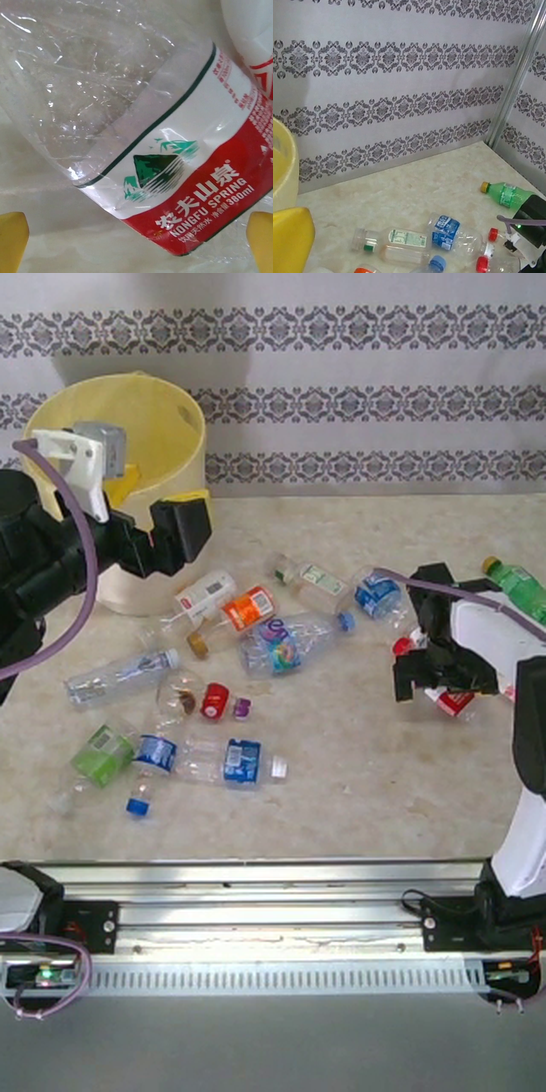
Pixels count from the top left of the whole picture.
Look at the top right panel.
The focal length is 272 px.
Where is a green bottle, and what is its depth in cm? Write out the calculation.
Pixel: (512, 194)
Endpoints: (503, 206), (510, 185)
Size in pixels = √((510 − 503)² + (206 − 185)²) = 22 px
Physical size ≈ 6.1 cm
Depth = focal length × physical size / size in pixels = 272 × 6.1 / 22 = 75.4 cm
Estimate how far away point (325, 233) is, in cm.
57.8
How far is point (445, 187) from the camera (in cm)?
77.4
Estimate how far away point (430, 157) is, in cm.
87.7
